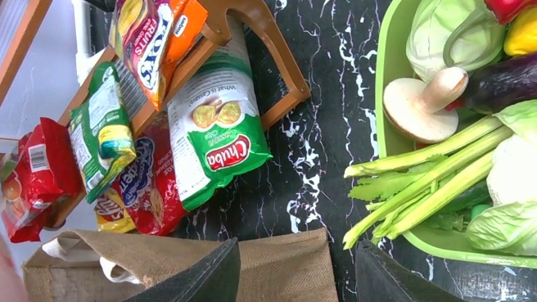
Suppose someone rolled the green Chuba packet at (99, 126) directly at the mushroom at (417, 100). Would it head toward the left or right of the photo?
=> right
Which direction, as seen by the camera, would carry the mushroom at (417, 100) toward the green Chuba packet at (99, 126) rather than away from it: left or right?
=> left
